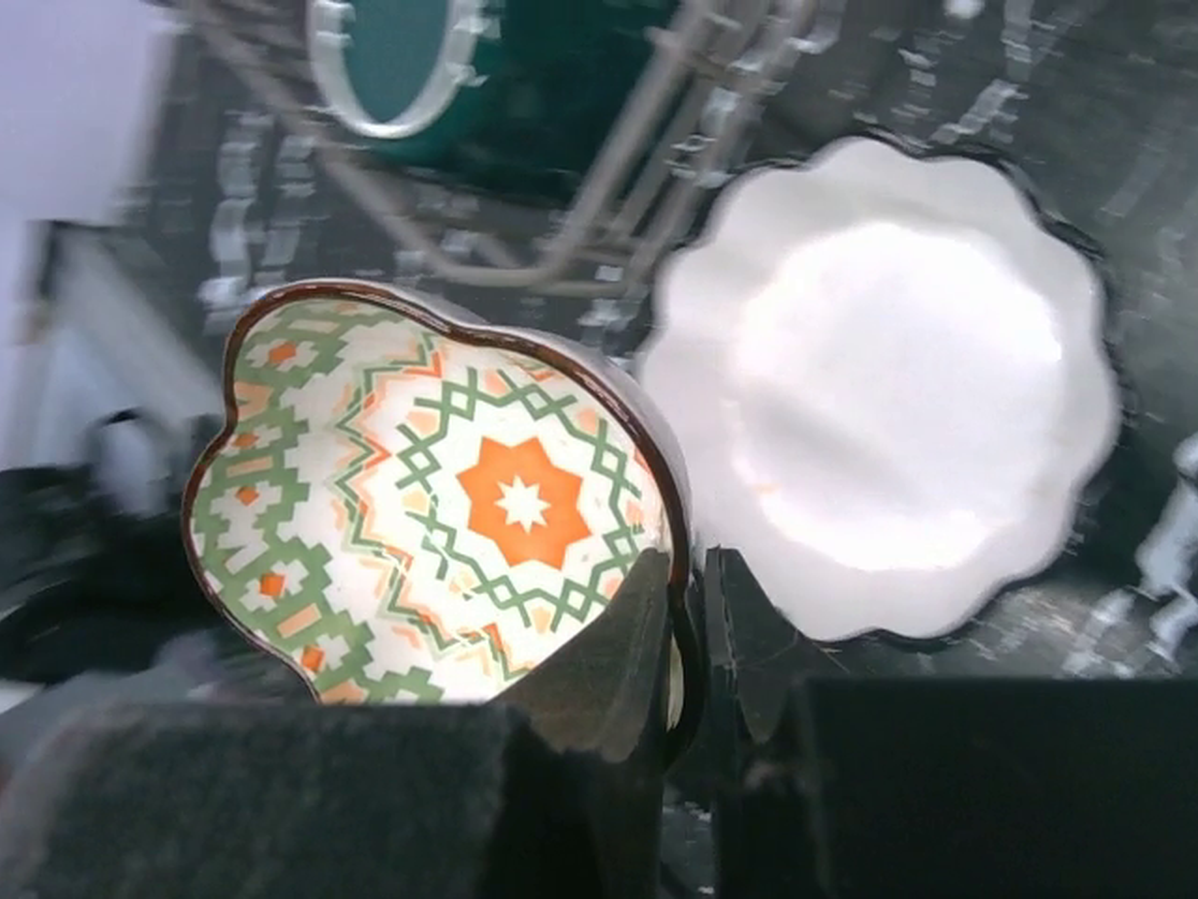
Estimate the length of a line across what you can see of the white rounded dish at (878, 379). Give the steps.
True size ≈ 13.5 cm
Opposite edges: (711, 213), (1055, 558)
Size in the image = sqrt((1055 - 711)^2 + (558 - 213)^2) = 487 px
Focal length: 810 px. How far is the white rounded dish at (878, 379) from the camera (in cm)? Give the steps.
Depth = focal length * true size / size in the image = 810 * 13.5 / 487 = 22.5 cm
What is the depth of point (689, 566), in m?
0.131
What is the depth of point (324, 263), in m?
0.402
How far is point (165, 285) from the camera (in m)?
0.484
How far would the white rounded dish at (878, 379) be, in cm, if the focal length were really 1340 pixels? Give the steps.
Depth = focal length * true size / size in the image = 1340 * 13.5 / 487 = 37.1 cm
